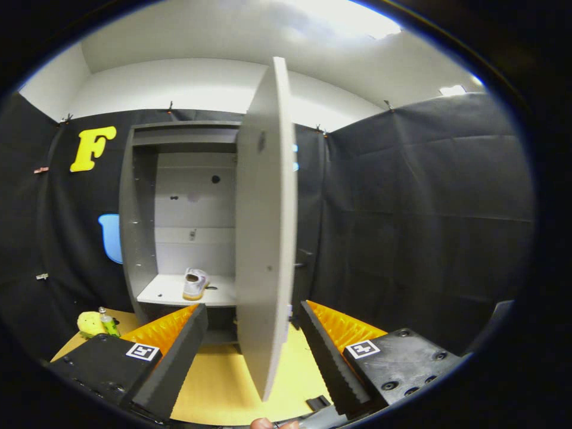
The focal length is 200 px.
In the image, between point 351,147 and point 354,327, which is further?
point 351,147

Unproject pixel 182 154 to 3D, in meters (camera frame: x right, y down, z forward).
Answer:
(-0.430, -0.304, 0.709)

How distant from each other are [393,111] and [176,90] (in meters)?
1.213

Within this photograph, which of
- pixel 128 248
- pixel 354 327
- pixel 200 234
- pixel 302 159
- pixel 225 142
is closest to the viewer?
pixel 354 327

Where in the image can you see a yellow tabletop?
(220, 388)

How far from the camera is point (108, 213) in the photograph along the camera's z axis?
0.655 m

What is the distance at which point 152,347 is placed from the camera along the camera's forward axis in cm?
5.4

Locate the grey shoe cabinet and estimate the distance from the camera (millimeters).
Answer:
(140,226), 528 millimeters

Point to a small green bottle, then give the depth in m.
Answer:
[109,322], 0.390 m

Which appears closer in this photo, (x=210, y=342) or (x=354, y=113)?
(x=210, y=342)

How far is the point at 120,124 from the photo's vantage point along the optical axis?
2.162ft

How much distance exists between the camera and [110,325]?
390mm

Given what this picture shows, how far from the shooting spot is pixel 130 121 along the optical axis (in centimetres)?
68.5

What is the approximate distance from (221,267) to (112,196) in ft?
2.244

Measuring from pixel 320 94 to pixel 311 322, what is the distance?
1561 millimetres

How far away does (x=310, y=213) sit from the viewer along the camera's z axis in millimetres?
1078

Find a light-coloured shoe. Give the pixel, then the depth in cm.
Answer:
(195, 283), 54.8 cm

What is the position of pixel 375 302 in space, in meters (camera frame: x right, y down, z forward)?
(0.439, 0.459, 0.759)

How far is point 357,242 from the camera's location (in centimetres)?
91.0

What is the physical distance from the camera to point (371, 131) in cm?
83.4

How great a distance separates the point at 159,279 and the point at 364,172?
106.0 cm
